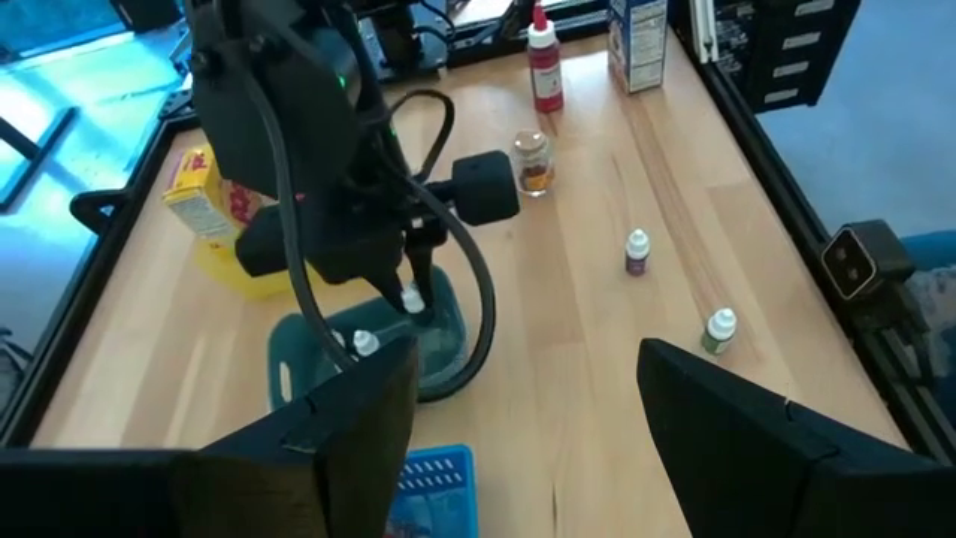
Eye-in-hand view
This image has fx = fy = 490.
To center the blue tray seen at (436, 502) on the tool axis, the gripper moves 4 centimetres left and 22 centimetres down.
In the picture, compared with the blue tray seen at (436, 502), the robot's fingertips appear higher.
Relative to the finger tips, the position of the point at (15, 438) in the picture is lower.
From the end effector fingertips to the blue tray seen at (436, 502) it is 28 centimetres.
